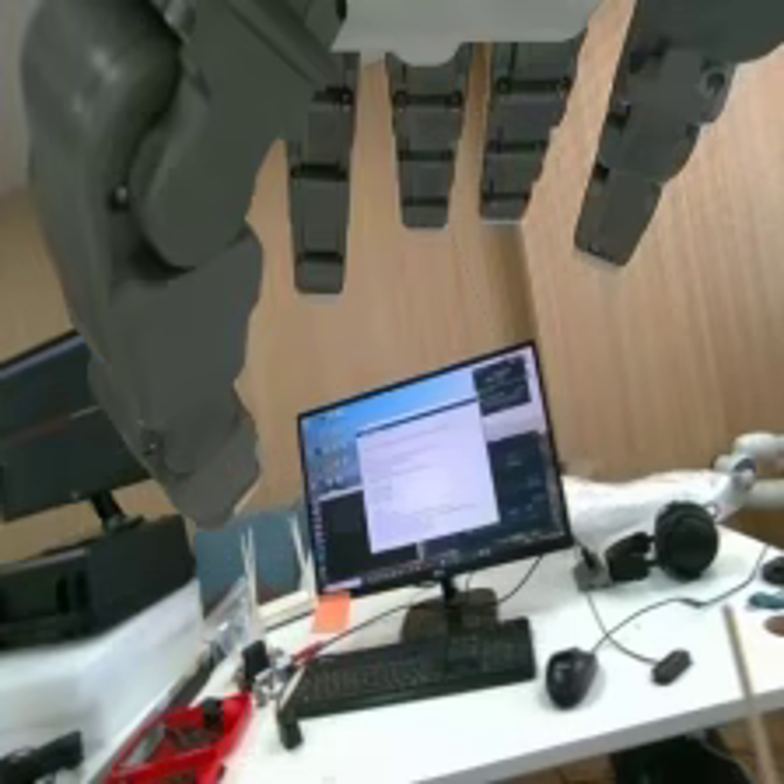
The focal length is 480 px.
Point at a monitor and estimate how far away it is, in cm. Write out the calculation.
Location: (442, 474)
Endpoints: (311, 497), (554, 448)
Span in the image = √((554 − 311)² + (497 − 448)²) = 248 px
Physical span ≈ 52.2 cm
Depth = focal length × physical span / span in the image = 480 × 52.2 / 248 = 101.0 cm
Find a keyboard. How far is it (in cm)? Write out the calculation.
Location: (502, 656)
Endpoints: (296, 691), (530, 648)
Span in the image = √((530 − 296)² + (691 − 648)²) = 238 px
Physical span ≈ 40.5 cm
Depth = focal length × physical span / span in the image = 480 × 40.5 / 238 = 81.7 cm
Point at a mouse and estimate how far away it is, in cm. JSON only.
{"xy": [568, 673], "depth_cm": 65.9}
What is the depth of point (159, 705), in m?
0.897
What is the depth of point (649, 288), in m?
1.787
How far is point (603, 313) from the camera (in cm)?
181.9
